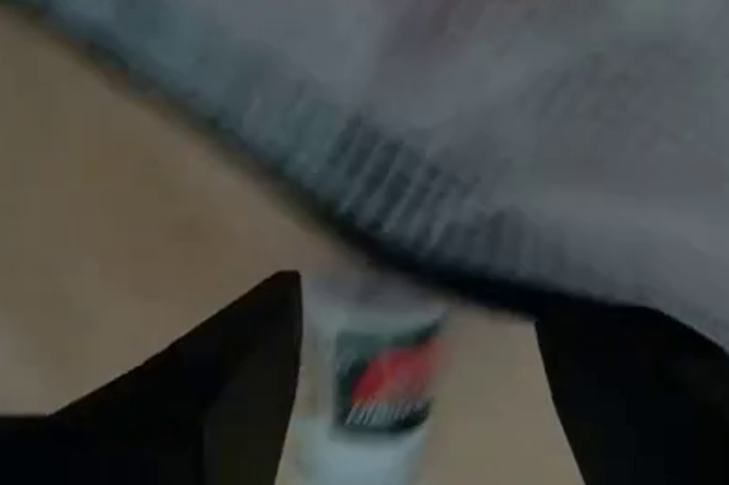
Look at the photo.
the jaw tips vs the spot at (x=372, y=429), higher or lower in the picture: higher
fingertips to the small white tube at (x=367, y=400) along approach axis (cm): 2.2
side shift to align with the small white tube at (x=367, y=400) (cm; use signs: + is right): -1.2
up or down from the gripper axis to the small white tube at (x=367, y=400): down
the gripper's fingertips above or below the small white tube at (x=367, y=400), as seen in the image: above
